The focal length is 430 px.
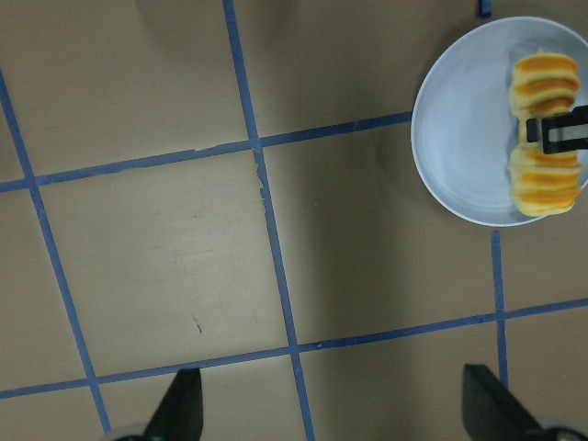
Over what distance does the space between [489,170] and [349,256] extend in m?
0.17

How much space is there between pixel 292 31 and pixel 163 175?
0.641 feet

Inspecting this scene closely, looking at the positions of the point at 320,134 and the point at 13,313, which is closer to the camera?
the point at 320,134

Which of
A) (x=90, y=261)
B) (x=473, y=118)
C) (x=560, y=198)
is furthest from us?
(x=90, y=261)

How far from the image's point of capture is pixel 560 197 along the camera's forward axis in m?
0.40

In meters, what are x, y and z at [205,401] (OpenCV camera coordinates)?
(-0.109, 0.215, 0.512)

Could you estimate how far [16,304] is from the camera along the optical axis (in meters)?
0.48

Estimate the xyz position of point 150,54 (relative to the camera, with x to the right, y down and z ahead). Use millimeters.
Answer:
(-144, -165, 419)

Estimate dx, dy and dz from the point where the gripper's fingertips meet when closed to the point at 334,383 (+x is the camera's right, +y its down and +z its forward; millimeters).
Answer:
(33, 135, 348)

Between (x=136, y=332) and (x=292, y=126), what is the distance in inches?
11.52

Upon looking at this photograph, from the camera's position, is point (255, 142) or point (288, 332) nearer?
point (255, 142)

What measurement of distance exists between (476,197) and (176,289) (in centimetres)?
34.2

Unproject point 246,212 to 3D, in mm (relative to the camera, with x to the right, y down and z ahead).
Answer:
(-53, -10, 458)

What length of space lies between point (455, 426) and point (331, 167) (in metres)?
0.36

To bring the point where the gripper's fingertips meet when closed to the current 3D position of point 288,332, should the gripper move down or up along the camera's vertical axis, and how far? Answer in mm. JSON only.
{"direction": "down", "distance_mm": 69}

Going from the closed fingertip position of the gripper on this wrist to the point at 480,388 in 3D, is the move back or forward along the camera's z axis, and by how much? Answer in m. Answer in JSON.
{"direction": "back", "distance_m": 0.031}

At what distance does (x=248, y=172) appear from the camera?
0.45 m

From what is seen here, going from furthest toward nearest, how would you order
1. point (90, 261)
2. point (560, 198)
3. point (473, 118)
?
point (90, 261) → point (473, 118) → point (560, 198)

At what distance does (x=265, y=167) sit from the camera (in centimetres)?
44.7

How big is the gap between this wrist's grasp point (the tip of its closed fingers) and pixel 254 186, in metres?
0.31

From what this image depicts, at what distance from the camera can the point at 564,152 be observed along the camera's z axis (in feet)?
1.18

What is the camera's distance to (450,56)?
0.41 m

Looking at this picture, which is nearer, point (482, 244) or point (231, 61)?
point (231, 61)

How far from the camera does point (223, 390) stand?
50.9 cm

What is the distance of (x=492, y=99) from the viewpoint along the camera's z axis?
17.06 inches

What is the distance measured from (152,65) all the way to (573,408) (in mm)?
626

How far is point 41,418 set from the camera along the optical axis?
1.689ft
